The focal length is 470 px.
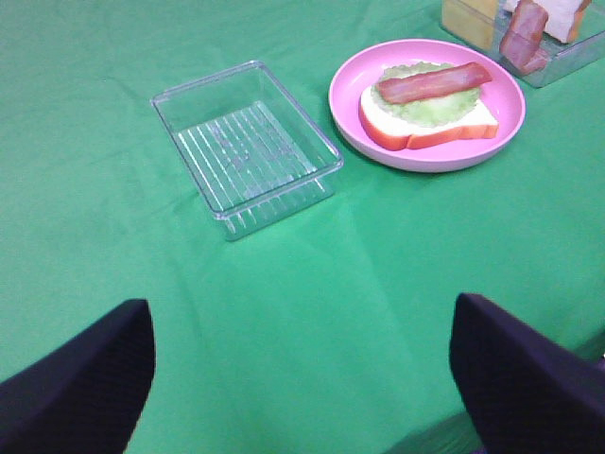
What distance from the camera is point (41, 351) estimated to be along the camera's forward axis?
0.380 m

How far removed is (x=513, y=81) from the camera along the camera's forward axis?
0.522 m

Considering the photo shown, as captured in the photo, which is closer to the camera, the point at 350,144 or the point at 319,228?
the point at 319,228

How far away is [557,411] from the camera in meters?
0.077

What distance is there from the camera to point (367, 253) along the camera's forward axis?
42.6cm

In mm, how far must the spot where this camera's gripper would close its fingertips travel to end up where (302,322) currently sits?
273

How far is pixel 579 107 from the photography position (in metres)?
0.542

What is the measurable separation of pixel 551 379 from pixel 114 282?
39.9cm

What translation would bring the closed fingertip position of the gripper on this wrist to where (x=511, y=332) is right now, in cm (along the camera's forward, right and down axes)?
(-2.5, 4.3, -0.6)

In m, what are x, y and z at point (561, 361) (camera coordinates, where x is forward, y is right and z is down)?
(0.085, 0.047, 0.028)

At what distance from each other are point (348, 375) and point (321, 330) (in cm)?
4.1

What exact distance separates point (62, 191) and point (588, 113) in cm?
58.2

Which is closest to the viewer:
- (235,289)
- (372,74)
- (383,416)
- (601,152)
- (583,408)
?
(583,408)

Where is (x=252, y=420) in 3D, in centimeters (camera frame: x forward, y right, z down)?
(34.0, -3.5, 15.5)

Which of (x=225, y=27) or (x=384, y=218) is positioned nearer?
(x=384, y=218)

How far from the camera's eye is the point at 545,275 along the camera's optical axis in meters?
0.405

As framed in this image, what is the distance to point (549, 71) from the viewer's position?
551mm

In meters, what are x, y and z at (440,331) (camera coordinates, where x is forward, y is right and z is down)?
(0.377, 0.112, 0.101)

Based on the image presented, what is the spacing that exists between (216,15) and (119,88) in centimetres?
20.1

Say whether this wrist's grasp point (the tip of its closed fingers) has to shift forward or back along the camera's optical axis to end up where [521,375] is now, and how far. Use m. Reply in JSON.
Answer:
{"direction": "back", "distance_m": 0.032}

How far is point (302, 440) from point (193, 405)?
85 millimetres

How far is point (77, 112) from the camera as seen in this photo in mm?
570

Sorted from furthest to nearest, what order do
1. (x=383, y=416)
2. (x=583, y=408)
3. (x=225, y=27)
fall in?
(x=225, y=27) → (x=383, y=416) → (x=583, y=408)

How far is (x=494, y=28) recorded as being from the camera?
1.900 ft

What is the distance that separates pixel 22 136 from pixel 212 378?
14.99 inches

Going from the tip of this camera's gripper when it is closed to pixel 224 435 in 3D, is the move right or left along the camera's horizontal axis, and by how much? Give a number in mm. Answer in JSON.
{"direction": "left", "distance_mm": 54}

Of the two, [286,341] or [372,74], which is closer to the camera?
[286,341]
